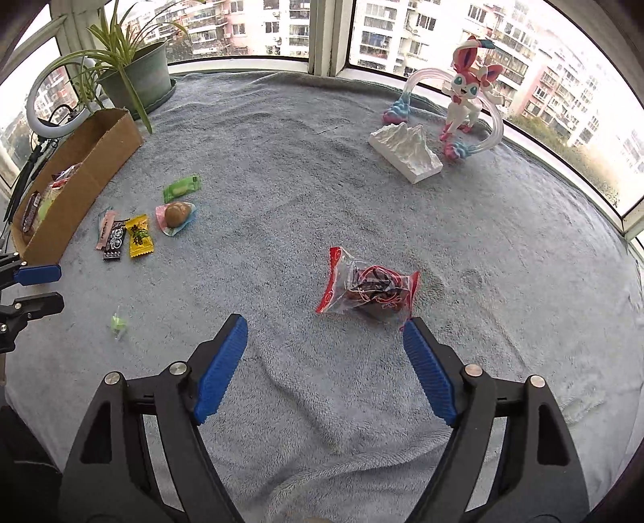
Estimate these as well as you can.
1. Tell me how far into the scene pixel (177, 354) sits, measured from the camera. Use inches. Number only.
6.5
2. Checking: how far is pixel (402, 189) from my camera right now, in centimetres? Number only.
25.1
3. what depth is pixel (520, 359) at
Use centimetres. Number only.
17.2
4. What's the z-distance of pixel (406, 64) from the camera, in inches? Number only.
12.4
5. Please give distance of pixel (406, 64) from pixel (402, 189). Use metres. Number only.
0.270
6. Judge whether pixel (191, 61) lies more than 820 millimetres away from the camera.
nope
